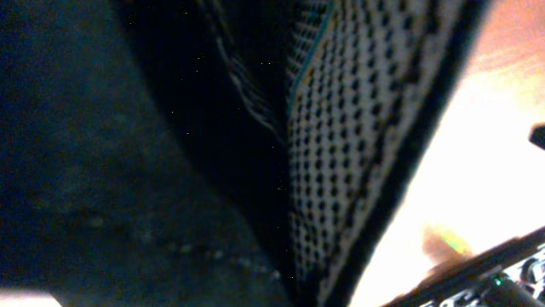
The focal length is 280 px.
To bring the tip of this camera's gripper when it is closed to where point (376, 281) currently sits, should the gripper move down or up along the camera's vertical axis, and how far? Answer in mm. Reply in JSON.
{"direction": "down", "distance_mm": 148}

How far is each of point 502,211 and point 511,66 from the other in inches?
9.16

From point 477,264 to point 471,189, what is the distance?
173 mm

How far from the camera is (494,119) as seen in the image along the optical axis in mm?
327

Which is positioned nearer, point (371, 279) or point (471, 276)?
point (371, 279)

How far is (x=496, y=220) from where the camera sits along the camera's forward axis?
16.51 inches

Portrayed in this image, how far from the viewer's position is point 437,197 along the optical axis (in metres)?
0.35

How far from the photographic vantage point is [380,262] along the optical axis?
0.37 meters

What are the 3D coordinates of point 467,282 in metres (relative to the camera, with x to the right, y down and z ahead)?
(0.308, 0.204, 0.434)

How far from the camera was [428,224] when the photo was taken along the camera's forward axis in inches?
14.66

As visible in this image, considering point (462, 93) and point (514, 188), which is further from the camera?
point (514, 188)

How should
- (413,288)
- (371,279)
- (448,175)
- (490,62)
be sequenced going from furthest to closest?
(413,288) → (371,279) → (448,175) → (490,62)

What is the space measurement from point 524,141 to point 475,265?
221 mm

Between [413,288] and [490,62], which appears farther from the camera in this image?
[413,288]

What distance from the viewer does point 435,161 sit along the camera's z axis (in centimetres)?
32.6

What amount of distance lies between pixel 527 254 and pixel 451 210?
0.711 ft

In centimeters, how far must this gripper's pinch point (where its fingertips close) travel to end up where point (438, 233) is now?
38.2

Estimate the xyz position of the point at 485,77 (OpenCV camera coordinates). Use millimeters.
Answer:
(230, -83, 296)

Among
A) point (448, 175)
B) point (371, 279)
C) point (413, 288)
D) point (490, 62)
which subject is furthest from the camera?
point (413, 288)

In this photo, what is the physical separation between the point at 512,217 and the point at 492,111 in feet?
0.72

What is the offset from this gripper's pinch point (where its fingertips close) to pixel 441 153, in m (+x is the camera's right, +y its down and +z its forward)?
(0.198, -0.035, 0.228)

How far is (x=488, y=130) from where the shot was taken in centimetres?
33.1

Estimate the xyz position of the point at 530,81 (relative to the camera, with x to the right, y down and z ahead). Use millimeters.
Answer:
(300, -85, 319)

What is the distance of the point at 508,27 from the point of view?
27.8 cm

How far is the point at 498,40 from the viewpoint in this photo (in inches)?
11.06

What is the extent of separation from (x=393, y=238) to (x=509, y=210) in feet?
0.70
